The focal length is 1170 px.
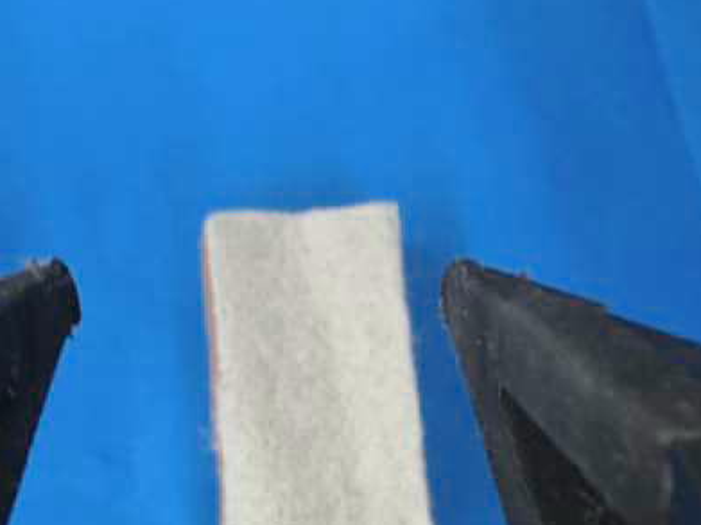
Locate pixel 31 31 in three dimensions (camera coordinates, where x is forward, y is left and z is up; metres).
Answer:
(0.375, 0.105, 0.076)

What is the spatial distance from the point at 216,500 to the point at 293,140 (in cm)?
11.4

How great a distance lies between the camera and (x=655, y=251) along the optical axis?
1.168 feet

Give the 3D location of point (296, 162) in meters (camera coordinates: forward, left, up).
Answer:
(0.362, 0.017, 0.031)

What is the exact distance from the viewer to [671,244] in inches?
14.05

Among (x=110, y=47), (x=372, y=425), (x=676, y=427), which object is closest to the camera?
(x=676, y=427)

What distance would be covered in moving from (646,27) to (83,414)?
0.712ft

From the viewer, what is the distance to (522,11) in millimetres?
385

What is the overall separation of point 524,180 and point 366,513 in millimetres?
120

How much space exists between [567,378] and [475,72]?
27.6cm

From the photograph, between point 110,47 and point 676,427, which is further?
point 110,47

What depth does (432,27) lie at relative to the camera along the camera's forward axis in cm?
38.2

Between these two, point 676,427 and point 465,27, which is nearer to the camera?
point 676,427

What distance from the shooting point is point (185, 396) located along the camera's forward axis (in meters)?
0.334

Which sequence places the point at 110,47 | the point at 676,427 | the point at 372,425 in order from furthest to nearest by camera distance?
the point at 110,47
the point at 372,425
the point at 676,427

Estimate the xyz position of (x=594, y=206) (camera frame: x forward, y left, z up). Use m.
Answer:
(0.361, -0.074, 0.017)

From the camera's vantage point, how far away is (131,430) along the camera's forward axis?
1.081 feet

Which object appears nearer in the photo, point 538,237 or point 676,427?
point 676,427

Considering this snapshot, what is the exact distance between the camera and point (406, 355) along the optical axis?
31.6 centimetres

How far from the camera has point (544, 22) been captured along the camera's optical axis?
1.259 ft

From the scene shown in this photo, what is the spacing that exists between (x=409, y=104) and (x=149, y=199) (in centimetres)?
8.8

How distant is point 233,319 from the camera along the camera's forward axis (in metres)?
0.315
